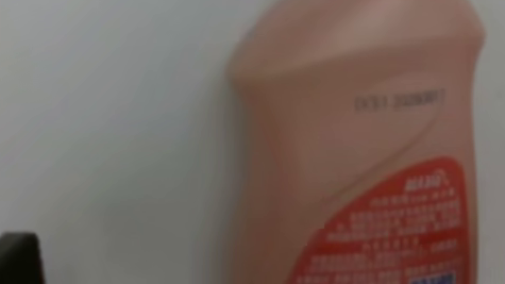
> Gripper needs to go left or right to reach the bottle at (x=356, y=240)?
That's right.
